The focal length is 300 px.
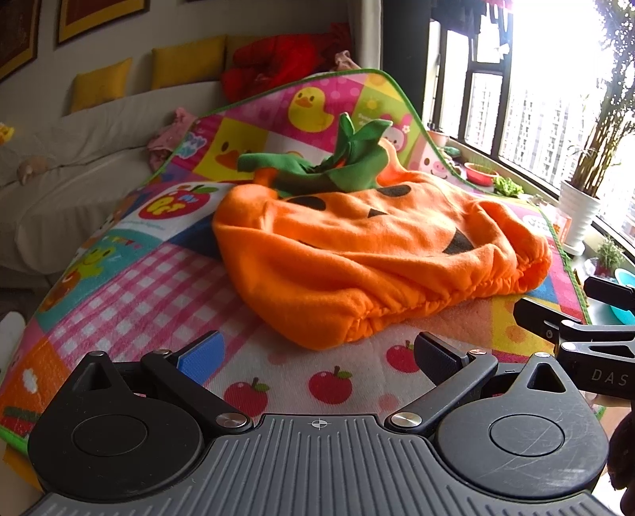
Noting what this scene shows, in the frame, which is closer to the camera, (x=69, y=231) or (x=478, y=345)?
(x=478, y=345)

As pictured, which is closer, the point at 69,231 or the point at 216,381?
the point at 216,381

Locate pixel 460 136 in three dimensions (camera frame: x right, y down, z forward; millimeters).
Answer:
(1731, -1527, 3077)

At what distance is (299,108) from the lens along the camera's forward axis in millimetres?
684

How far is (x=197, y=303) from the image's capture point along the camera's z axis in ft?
0.85

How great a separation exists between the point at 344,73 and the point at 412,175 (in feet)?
1.25

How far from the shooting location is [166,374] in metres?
0.08

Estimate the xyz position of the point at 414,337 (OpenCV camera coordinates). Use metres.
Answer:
(0.082, 0.064, 0.238)

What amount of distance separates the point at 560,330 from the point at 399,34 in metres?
1.33

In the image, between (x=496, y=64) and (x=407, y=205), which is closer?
(x=407, y=205)

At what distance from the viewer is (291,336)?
0.22 metres

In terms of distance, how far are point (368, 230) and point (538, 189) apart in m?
2.38

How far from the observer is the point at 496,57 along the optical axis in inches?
81.14

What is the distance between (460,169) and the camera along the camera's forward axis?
100.81 inches

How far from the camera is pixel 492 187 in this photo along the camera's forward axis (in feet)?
7.31

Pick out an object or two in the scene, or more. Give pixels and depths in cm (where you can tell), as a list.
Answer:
- green leafy collar (337, 163)
- colourful play mat (151, 278): 28.8 cm
- orange pumpkin costume (357, 254)

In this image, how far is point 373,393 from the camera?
19.5 centimetres

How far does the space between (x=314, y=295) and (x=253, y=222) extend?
12.3 cm
